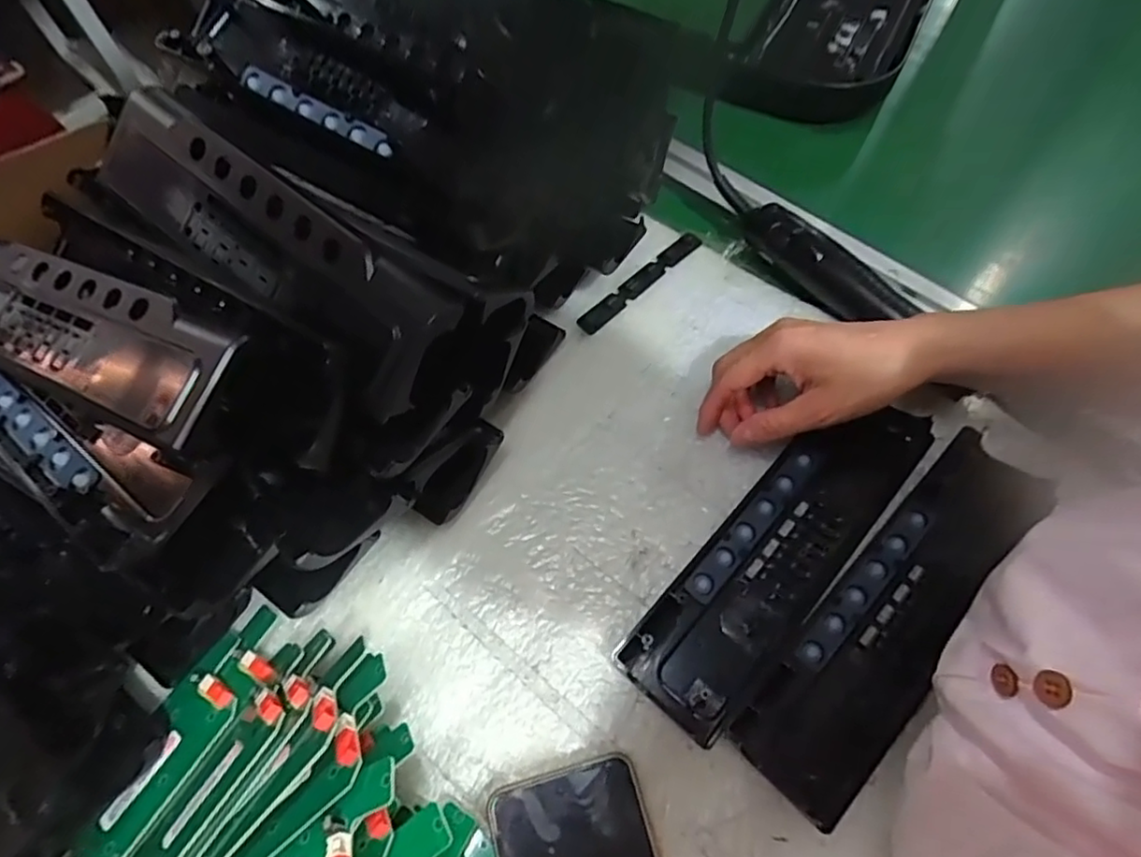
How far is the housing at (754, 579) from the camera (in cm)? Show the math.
Endpoints: (897, 409), (663, 711)
Real size ≈ 23.0 cm
Apparent size = sqrt((897 - 663)^2 + (711 - 409)^2) = 382 px
Focal length ≈ 630 px
Depth = focal length * real size / apparent size = 630 * 23.0 / 382 = 37.9 cm
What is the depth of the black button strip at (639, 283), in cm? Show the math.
Endpoints: (582, 329), (696, 236)
Real size ≈ 11.2 cm
Apparent size = sqrt((696 - 582)^2 + (329 - 236)^2) = 147 px
Depth = focal length * real size / apparent size = 630 * 11.2 / 147 = 48.0 cm
